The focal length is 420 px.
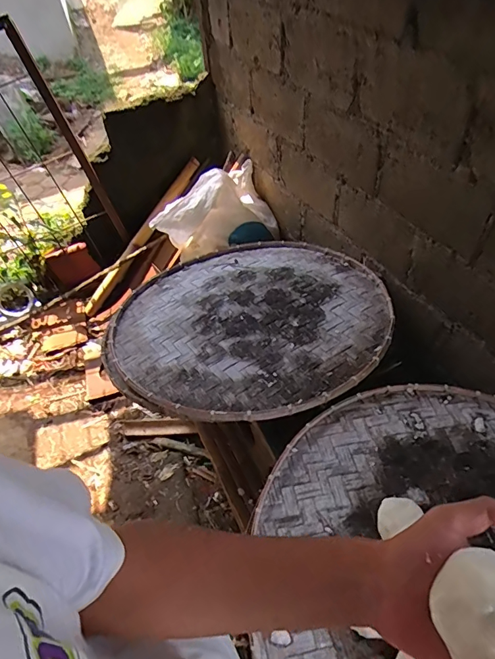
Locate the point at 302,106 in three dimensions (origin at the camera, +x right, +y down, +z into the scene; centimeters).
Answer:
(15.4, -62.6, 117.1)

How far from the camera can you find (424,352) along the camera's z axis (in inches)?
45.60

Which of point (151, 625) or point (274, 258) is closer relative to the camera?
point (151, 625)

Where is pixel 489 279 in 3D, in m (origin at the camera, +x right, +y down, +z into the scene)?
(0.514, -0.107, 0.887)

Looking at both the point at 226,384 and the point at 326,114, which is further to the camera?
the point at 326,114

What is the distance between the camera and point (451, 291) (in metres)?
0.989

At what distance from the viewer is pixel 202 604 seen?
1.091 ft

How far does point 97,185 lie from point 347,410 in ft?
4.479

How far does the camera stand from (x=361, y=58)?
0.905 meters

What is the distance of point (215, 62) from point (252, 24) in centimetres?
31.6

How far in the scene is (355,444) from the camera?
0.799m

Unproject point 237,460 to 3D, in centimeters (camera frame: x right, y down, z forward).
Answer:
(-2.4, 33.4, 107.0)

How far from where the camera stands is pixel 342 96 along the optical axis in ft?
3.324

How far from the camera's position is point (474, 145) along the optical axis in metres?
0.781

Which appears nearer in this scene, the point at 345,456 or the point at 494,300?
the point at 345,456

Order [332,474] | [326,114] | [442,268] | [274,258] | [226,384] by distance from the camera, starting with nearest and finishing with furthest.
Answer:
[332,474]
[226,384]
[442,268]
[326,114]
[274,258]

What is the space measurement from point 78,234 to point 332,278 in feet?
3.863

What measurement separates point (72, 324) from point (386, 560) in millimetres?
1748

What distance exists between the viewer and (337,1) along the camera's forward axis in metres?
0.907

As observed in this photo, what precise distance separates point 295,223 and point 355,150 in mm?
436

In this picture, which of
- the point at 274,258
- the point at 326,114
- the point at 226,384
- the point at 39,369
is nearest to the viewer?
the point at 226,384

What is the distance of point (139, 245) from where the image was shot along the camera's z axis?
1.771m

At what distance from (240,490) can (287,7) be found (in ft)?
3.977
